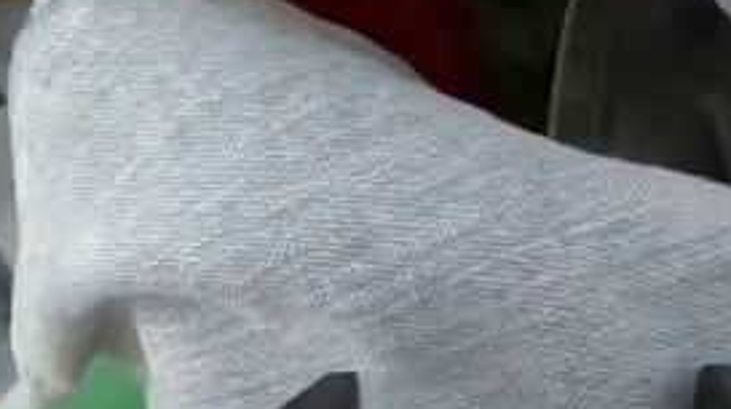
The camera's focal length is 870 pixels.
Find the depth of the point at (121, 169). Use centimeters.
12.7

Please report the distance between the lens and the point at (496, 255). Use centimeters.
10.8

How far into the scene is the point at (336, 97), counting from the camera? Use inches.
4.7

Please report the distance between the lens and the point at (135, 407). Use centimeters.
37.5

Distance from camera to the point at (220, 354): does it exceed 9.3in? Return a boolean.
false

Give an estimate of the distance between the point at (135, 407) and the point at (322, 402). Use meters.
0.306

